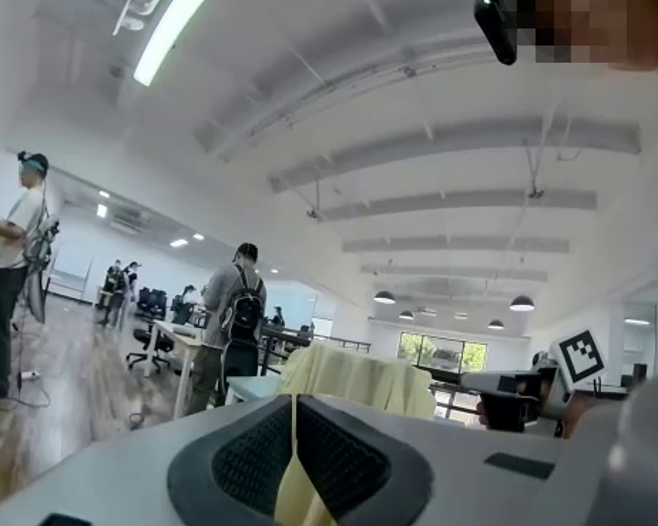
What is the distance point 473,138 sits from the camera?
2.463 meters

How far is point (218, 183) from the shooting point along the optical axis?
331.1 centimetres

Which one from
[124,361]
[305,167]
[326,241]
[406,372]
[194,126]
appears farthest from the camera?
[326,241]

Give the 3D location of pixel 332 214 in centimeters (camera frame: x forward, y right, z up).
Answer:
(512.5, 9.6, 114.7)

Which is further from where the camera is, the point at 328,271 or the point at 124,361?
the point at 328,271

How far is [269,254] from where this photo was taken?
14.310ft

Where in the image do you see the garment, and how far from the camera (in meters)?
[358,379], 0.476 meters

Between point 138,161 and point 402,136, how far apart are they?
143.13 inches

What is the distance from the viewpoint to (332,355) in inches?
20.92

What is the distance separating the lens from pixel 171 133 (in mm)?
2539

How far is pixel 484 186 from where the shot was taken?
340.1 cm

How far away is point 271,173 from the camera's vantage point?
12.857 ft

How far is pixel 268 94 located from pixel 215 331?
2.691 m

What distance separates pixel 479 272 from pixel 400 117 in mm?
5087

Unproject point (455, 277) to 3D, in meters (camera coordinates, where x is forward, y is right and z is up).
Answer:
(6.068, 3.714, -0.347)

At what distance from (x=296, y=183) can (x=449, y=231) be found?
368.7cm

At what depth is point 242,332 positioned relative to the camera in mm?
1445

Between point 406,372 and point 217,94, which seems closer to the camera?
point 406,372
